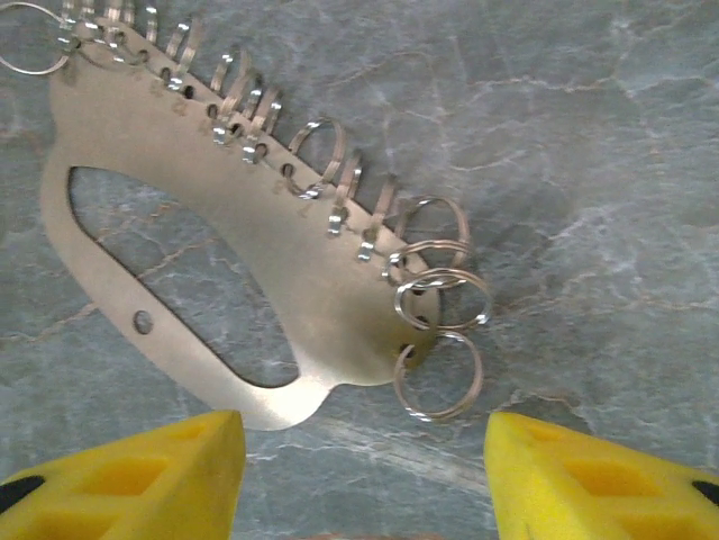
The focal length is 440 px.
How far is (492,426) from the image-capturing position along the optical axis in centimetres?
8.8

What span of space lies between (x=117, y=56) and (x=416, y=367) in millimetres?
133

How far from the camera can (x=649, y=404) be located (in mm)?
103

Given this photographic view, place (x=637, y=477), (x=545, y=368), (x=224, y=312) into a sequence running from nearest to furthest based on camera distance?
(x=637, y=477), (x=545, y=368), (x=224, y=312)

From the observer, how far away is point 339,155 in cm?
12.0

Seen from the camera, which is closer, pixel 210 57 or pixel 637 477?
pixel 637 477

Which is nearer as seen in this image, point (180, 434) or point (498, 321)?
point (180, 434)

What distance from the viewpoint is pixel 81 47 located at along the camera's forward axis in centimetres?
14.1

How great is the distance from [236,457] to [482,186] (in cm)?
8.4

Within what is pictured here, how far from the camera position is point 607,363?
0.10m

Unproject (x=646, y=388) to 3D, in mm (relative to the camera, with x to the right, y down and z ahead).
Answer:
(67, 29, 103)

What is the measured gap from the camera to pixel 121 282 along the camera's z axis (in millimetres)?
144

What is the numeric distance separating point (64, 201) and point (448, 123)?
0.427ft

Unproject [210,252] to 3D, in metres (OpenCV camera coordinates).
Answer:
(-0.047, -0.004, 0.134)

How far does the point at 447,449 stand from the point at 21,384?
0.514 ft

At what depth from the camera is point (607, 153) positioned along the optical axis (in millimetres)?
101

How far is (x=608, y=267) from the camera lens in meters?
0.10
